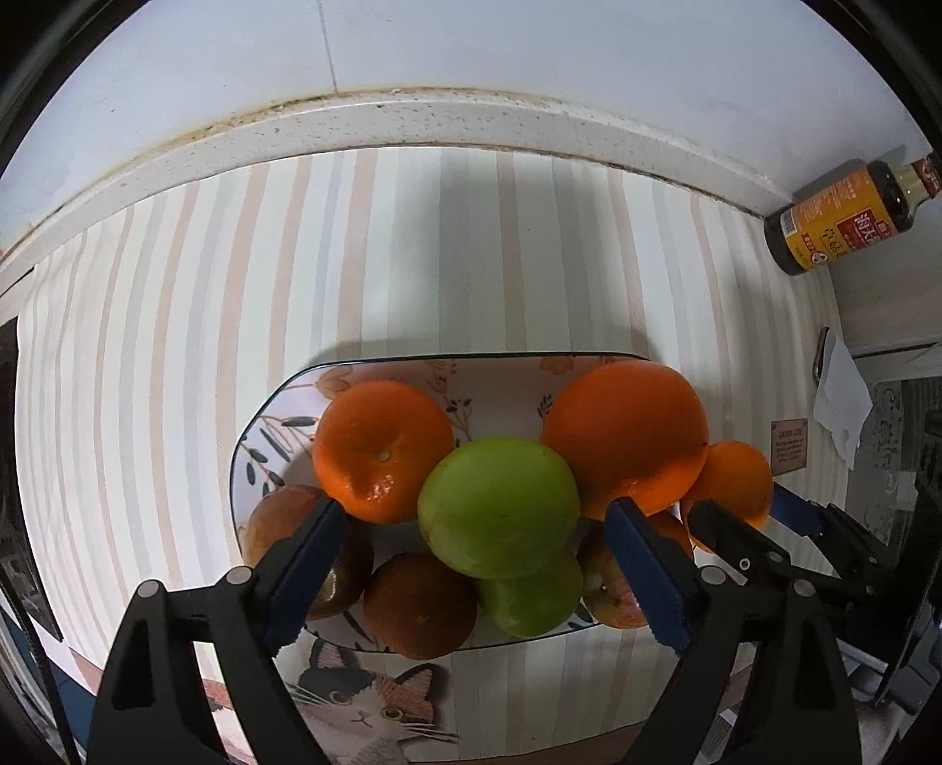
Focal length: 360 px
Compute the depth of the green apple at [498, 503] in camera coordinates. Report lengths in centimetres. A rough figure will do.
11
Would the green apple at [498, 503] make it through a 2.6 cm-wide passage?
no
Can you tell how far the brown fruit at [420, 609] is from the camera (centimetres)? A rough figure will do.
13
